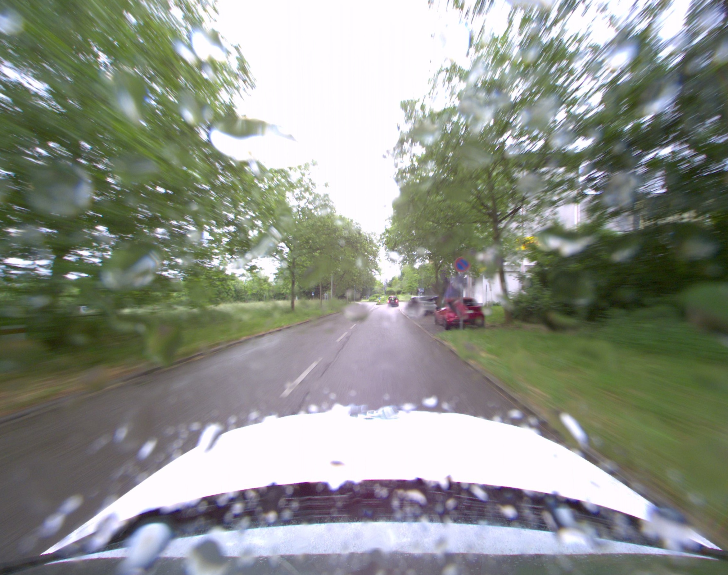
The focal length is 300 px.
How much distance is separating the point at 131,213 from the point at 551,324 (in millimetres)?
16214

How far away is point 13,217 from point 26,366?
13.8ft

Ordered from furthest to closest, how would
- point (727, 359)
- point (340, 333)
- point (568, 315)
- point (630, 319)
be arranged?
point (568, 315), point (340, 333), point (630, 319), point (727, 359)

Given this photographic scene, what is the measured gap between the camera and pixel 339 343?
10128 millimetres

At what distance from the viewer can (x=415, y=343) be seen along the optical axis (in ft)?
31.5

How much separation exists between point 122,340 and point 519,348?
459 inches

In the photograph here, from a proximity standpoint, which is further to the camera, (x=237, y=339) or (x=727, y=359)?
(x=237, y=339)

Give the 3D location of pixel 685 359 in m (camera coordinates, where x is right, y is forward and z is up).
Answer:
(5.70, 5.18, -1.27)

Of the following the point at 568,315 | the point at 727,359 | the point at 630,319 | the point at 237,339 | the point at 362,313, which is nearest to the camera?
the point at 727,359

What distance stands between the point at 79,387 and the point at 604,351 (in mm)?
9938

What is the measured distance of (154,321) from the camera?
11.3 metres

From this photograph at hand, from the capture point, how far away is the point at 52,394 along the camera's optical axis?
4.85 metres

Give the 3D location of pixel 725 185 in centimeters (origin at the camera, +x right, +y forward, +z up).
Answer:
(886, 726, 246)

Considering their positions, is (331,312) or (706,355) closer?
(706,355)

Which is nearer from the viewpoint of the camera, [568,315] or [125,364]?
[125,364]

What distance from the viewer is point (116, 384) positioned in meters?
5.68

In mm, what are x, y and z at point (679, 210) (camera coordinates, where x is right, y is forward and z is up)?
(8151, 7665, 1960)

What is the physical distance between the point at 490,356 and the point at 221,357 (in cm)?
705

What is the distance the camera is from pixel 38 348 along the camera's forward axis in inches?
286

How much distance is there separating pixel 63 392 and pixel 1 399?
666 millimetres

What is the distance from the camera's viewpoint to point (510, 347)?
7312 millimetres

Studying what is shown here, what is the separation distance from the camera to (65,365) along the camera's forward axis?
20.8 feet

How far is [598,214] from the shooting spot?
45.9ft
